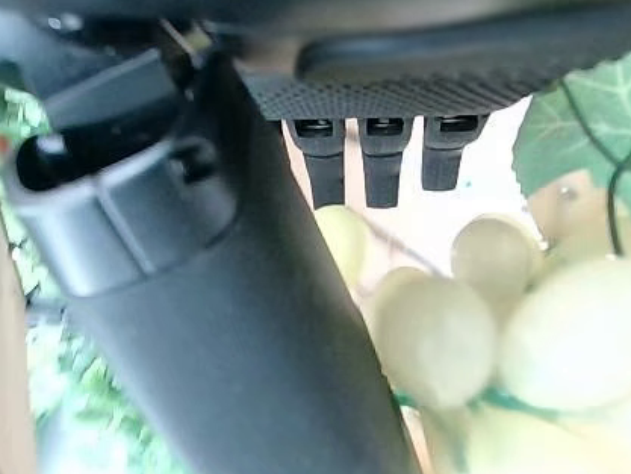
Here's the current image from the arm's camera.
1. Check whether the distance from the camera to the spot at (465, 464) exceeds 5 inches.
No
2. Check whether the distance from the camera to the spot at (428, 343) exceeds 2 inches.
Yes
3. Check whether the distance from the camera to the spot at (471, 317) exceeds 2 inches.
Yes
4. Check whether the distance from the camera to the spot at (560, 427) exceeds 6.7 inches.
No
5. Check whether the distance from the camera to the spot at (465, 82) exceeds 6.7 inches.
No
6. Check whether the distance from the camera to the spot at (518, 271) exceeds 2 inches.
Yes
